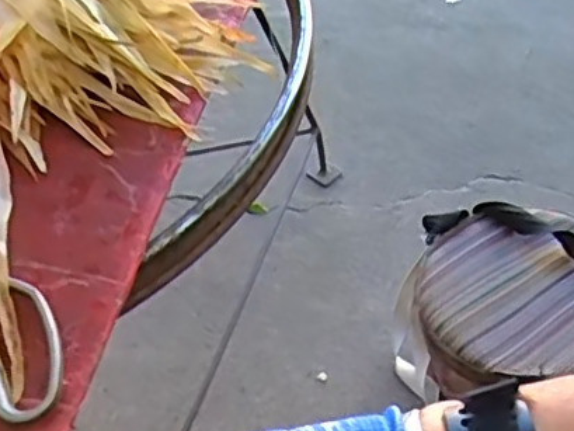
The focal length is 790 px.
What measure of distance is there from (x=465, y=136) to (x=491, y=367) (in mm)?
515

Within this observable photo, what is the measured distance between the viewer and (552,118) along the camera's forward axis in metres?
1.179

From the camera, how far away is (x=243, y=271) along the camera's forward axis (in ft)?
3.432

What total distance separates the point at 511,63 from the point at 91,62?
95.1 centimetres

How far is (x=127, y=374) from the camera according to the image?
955 mm

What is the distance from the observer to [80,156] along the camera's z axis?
0.519 meters

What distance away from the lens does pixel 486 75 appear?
1289mm

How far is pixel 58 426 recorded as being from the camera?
407 mm

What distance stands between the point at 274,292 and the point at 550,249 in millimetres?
362

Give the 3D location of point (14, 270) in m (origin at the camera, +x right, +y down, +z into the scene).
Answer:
(-0.153, 0.031, 0.461)

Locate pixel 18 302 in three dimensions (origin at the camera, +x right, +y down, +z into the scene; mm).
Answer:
(-143, 47, 436)

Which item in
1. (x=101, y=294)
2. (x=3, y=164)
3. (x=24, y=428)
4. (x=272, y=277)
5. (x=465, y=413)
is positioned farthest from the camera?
(x=272, y=277)

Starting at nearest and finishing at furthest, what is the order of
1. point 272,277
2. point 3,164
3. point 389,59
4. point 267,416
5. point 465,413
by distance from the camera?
point 465,413
point 3,164
point 267,416
point 272,277
point 389,59

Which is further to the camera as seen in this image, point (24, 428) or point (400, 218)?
point (400, 218)

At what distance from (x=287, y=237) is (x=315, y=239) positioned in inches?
1.53

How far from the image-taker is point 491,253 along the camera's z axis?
0.834m

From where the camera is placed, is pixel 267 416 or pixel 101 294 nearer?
pixel 101 294

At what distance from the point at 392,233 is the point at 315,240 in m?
0.107

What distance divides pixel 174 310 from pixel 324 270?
0.201 m

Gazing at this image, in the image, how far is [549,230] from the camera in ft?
2.695

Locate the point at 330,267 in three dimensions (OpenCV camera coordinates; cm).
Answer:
(5.9, 6.9, 105.0)

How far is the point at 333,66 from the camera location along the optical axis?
129.3 cm

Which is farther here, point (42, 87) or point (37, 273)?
point (42, 87)
